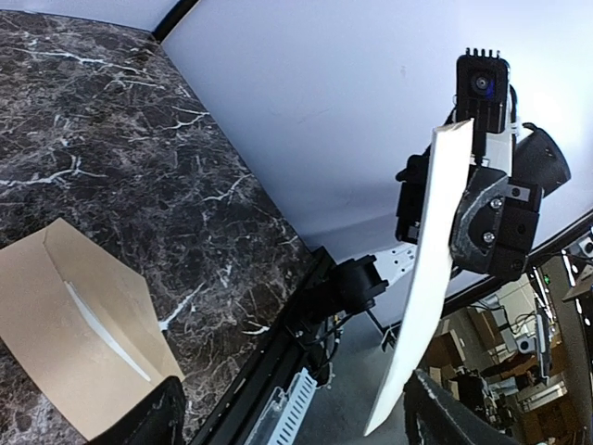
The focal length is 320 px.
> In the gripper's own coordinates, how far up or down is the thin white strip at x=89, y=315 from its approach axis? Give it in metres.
down 0.103 m
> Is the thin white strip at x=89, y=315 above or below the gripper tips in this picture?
above
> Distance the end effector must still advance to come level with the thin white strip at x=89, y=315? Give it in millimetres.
140 mm
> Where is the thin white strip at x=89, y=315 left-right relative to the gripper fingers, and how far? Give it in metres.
left 0.200 m
